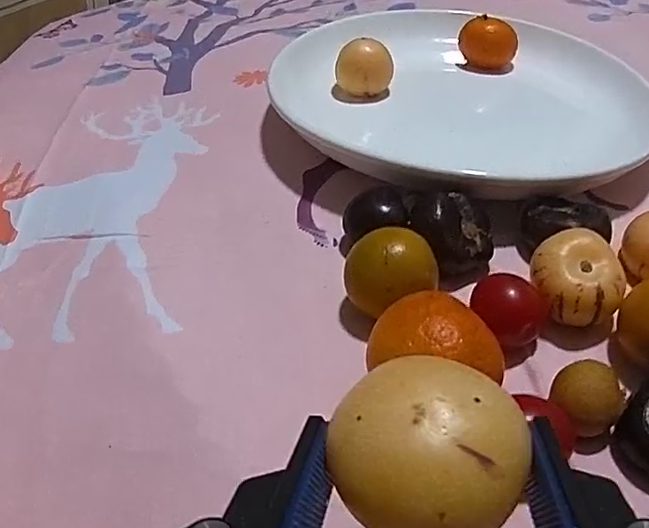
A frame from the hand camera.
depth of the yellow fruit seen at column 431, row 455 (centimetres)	9.3
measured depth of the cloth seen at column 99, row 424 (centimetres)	18.9
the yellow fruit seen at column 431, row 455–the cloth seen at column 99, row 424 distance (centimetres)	14.6
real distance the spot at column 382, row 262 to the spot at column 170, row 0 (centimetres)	60.3
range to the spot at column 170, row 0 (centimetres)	64.0
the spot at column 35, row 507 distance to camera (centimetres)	16.3
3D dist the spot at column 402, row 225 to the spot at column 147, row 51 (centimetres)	38.2
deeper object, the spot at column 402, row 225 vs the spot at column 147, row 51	spot at column 147, row 51
